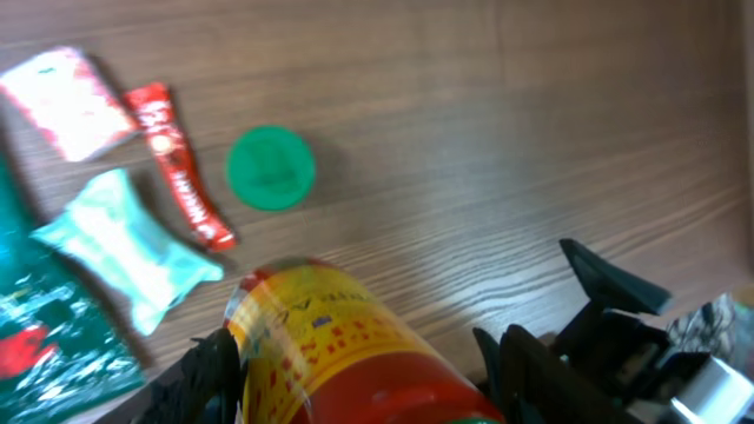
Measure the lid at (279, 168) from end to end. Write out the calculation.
Real size ≈ 6.5 cm
Opposite edges: (226, 168), (315, 168)
Size in the image = 315 - 226 = 89 px
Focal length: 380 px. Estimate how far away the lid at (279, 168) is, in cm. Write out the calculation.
Depth = focal length · real size / size in the image = 380 · 6.5 / 89 = 27.8 cm
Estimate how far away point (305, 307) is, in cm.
10.6
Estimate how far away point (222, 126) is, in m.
0.353
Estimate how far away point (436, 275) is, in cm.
44.2
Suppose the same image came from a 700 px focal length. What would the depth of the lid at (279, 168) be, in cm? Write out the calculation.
Depth = focal length · real size / size in the image = 700 · 6.5 / 89 = 51.1 cm
